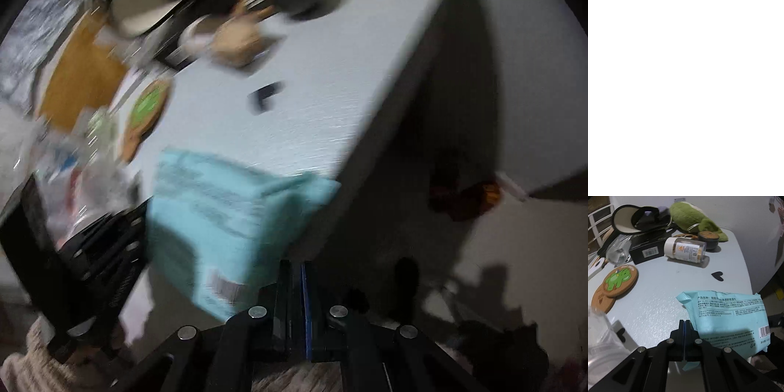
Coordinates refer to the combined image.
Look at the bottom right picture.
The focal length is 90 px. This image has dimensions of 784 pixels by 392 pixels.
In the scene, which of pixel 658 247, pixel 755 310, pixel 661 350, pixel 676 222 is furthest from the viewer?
pixel 676 222

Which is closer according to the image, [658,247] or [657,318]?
[657,318]

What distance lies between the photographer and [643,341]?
0.339 feet

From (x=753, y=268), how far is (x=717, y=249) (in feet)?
1.357

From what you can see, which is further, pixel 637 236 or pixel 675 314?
pixel 637 236

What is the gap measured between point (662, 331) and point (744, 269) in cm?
21.1

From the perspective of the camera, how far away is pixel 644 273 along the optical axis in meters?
0.171

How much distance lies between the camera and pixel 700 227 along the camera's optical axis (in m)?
0.218

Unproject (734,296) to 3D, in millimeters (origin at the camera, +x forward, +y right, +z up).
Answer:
(114, 66, -3)

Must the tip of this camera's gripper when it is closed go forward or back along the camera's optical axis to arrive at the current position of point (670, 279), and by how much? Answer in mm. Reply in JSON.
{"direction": "forward", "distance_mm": 31}

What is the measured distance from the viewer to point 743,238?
1.091 feet

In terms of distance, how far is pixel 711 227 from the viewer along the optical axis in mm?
223

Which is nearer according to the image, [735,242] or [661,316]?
[661,316]

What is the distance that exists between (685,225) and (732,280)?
0.226m

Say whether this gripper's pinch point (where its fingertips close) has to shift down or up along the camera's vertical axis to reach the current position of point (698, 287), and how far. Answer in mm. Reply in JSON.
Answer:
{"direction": "up", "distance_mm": 53}

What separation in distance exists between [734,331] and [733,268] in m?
0.140

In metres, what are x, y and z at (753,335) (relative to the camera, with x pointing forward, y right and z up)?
(0.086, 0.088, -0.051)

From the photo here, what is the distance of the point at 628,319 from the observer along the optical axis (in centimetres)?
12.0

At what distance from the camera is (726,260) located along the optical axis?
19.3cm

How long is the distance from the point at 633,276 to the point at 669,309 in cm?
10.1

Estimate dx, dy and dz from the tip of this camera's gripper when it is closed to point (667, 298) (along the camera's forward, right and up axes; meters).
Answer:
(0.011, -0.027, 0.036)

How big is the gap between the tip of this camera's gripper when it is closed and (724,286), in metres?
0.090

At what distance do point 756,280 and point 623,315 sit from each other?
739mm

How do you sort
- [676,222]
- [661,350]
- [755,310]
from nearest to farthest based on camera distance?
[661,350] < [755,310] < [676,222]

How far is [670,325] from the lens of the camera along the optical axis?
4.60 inches

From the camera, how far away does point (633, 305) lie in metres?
0.134

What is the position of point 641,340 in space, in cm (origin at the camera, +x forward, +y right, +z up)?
(10.4, -6.1, -6.3)
